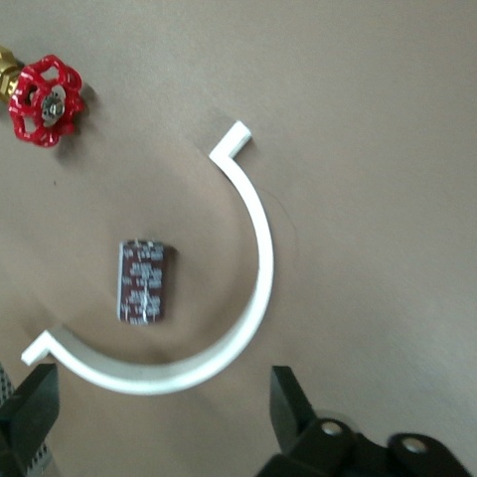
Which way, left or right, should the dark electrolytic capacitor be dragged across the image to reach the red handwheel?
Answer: Left.
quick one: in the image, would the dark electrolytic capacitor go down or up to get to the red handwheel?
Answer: Up.
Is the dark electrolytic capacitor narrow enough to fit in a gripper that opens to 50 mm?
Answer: Yes.
